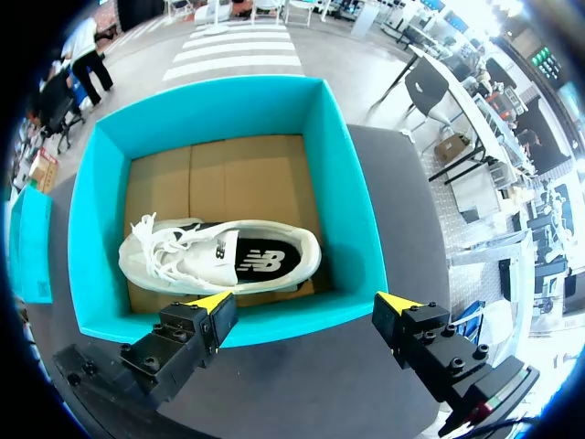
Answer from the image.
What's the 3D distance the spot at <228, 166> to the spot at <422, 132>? 2203 millimetres
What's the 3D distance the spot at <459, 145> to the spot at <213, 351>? 2246 millimetres
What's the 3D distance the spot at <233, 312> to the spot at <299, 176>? 260 millimetres
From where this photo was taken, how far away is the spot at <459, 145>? 1371 millimetres
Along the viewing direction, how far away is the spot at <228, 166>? 296 millimetres
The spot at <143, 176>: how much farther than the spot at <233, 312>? 145 millimetres
